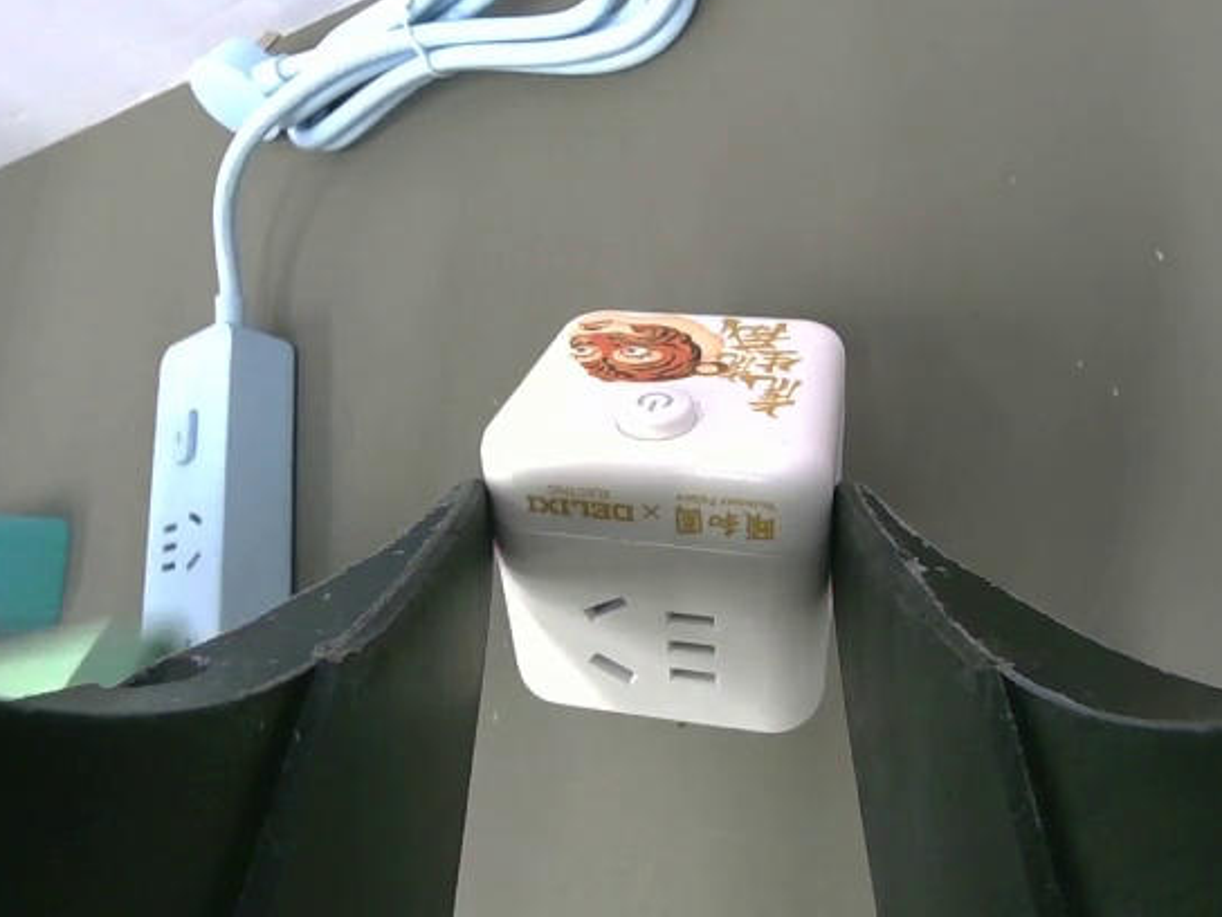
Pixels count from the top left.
Is the white socket adapter @ <663, 457> more than 8 cm wide, edge to edge? No
If I'm looking through this camera, how far away is the white socket adapter @ <663, 457> (cm)? Use a full sentence. As far as I can tell, the white socket adapter @ <663, 457> is 12.7 cm from the camera.
Figure out the length of the white socket adapter @ <663, 457>. Use cm. Use a full sentence. The estimated length of the white socket adapter @ <663, 457> is 7.2 cm.
